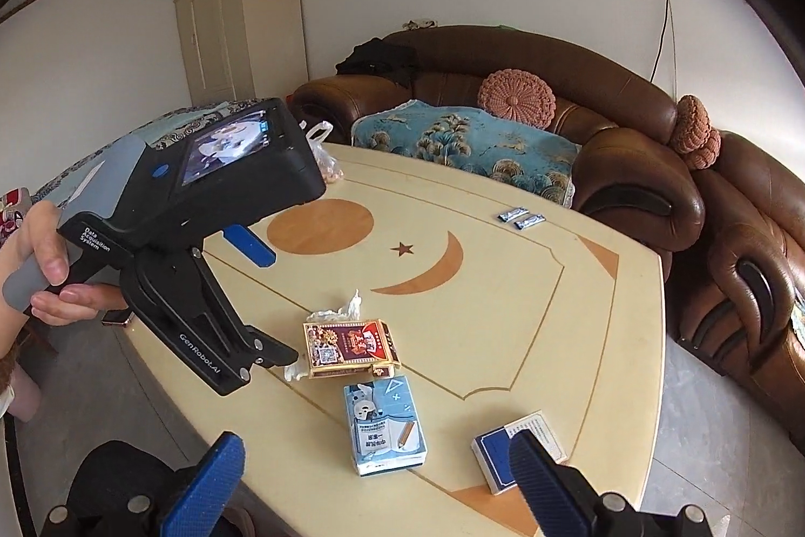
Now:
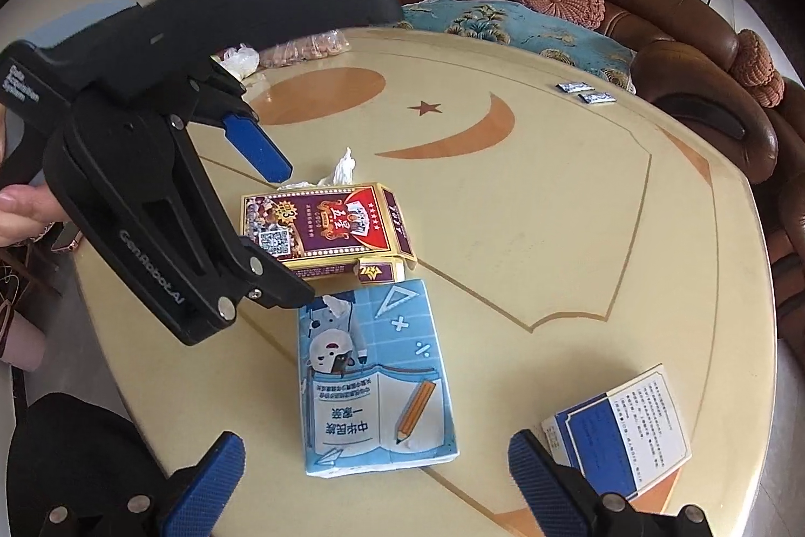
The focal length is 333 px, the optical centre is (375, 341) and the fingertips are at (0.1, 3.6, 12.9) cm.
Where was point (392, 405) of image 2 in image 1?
[395, 432]
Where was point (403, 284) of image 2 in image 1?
[395, 378]
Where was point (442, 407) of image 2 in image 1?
[418, 433]
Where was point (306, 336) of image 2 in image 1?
[351, 404]
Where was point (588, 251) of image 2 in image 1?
[502, 350]
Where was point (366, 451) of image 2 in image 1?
[385, 452]
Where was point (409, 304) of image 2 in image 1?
[400, 387]
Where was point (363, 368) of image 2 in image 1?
[380, 417]
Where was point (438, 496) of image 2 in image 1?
[417, 482]
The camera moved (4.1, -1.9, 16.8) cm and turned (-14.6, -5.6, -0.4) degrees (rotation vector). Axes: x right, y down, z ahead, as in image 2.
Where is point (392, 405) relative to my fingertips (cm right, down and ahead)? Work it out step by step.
Match in image 1: (395, 432)
Lens distortion: too large to triangulate
Depth: about 13.3 cm
Right of the camera = (x - centre x) * depth / focal length = (392 - 375) * 13.3 / 333 = 0.7 cm
Down from the camera = (y - centre y) * depth / focal length = (405 - 341) * 13.3 / 333 = 2.6 cm
Offset = (right, down, depth) - fingertips = (0.7, 2.6, 13.3) - (0.1, 3.6, 12.9) = (0.6, -1.0, 0.4) cm
Is that point where the fingertips would close? maybe
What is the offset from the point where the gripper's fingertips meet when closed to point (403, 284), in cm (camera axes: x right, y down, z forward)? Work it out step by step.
Match in image 1: (395, 378)
Lens distortion: too large to triangulate
Depth: about 15.7 cm
Right of the camera = (x - centre x) * depth / focal length = (403 - 375) * 15.7 / 333 = 1.3 cm
Down from the camera = (y - centre y) * depth / focal length = (284 - 341) * 15.7 / 333 = -2.7 cm
Offset = (right, down, depth) - fingertips = (1.3, -2.7, 15.7) - (0.1, 3.6, 12.9) = (1.2, -6.3, 2.8) cm
Is that point where the fingertips would close? no
